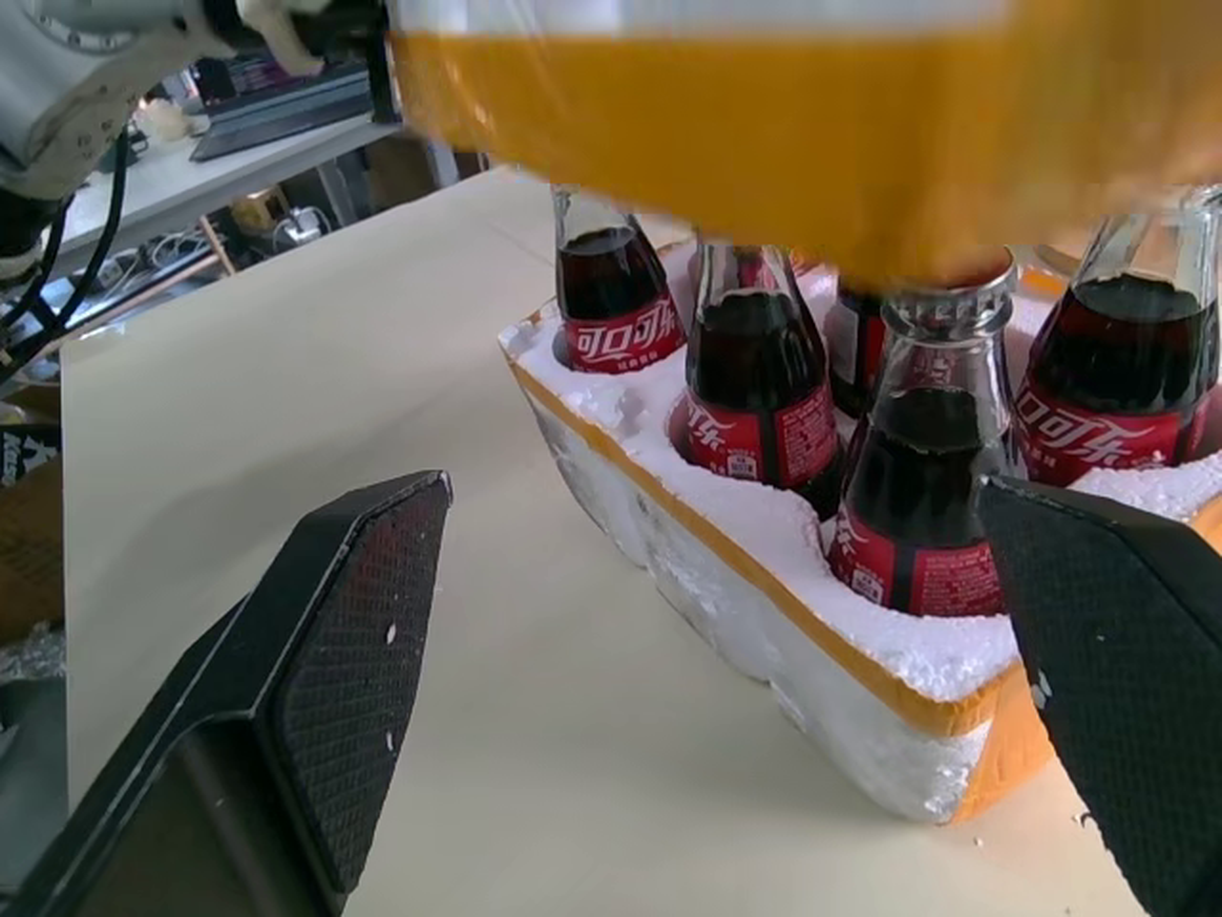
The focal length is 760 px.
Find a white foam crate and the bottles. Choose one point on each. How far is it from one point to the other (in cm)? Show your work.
White foam crate: pixel (764, 595), depth ≈ 22.1 cm
Bottles: pixel (753, 381), depth ≈ 23.9 cm
Difference across the image ≈ 6.5 cm
Depth difference = 23.9 − 22.1 = 1.8 cm
Straight-line distance = √(difference across the image² + depth difference²) = √(6.5² + 1.8²) = 6.7 cm
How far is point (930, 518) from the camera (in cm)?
18.2
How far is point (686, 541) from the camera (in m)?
0.260
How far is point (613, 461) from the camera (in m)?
0.284
